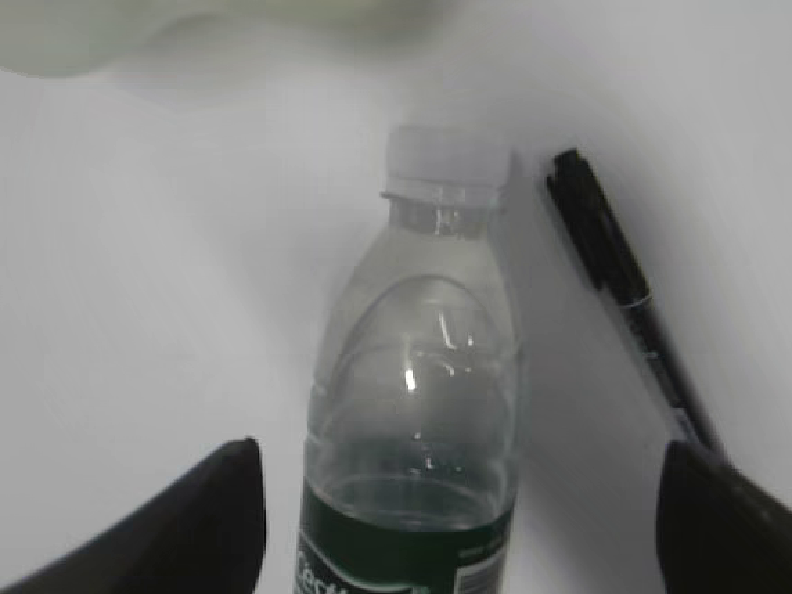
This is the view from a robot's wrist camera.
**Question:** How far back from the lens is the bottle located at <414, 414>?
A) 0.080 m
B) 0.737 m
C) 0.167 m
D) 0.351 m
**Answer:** C

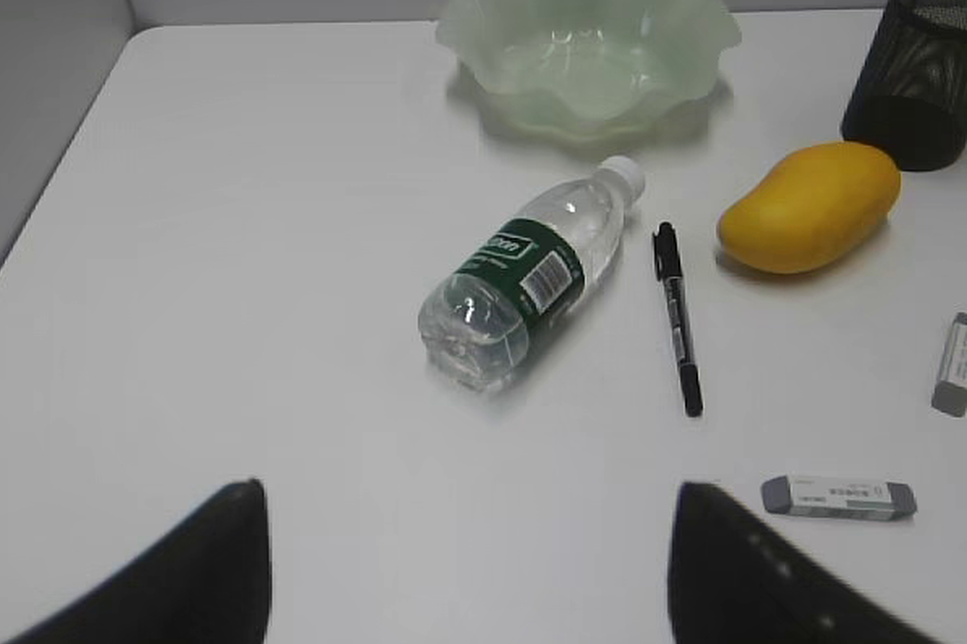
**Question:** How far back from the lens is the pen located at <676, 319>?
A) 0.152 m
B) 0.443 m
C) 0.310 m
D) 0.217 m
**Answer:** B

